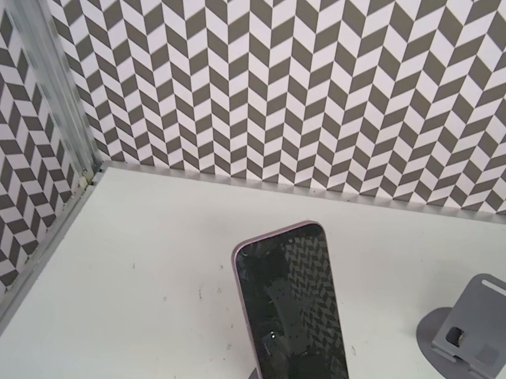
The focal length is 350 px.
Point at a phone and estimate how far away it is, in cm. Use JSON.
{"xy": [281, 263], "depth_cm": 26.3}
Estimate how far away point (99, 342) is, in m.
0.382
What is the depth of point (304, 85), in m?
0.454
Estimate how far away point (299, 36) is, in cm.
41.5
